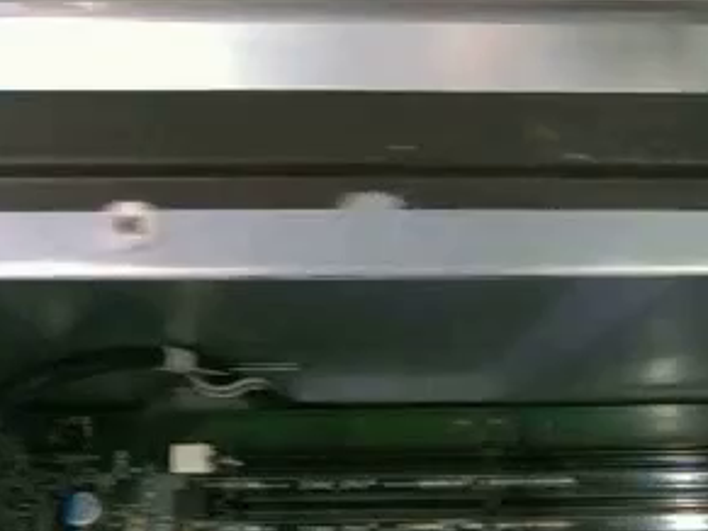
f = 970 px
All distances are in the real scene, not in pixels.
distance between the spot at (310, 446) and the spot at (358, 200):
14.9 cm.
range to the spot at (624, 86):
29.5 cm.
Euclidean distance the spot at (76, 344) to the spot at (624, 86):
19.2 cm.
